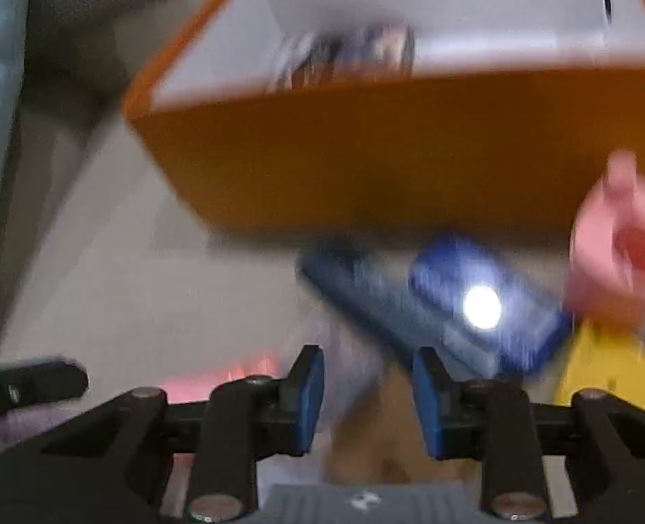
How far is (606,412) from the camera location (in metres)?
0.08

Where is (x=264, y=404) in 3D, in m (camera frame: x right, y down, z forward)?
(-0.011, 0.027, 0.095)

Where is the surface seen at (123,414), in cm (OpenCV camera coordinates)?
(-3.5, 2.7, 8.2)

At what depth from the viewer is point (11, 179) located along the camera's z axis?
1.629 feet

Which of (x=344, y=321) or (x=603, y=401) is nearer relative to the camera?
(x=603, y=401)

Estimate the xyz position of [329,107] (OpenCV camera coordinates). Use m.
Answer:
(0.003, -0.072, 0.232)

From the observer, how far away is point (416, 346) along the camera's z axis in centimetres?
24.8

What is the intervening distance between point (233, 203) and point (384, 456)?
18.2 centimetres

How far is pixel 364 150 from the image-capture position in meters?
0.25

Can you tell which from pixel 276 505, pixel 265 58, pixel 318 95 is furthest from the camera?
pixel 265 58

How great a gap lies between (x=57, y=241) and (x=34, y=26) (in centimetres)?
26.0

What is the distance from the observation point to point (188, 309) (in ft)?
1.12

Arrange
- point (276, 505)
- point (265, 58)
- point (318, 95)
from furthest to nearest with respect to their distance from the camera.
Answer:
point (265, 58)
point (318, 95)
point (276, 505)

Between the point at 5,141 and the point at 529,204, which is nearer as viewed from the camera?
the point at 529,204

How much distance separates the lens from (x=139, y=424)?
7.8cm

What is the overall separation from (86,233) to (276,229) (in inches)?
8.19

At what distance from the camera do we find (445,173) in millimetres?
250

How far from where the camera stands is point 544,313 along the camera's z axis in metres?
0.24

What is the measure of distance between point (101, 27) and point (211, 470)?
0.59m

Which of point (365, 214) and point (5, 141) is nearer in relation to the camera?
point (365, 214)

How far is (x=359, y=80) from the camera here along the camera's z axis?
0.21 metres

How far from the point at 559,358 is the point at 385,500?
20.9 centimetres

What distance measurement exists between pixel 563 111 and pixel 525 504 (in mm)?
185
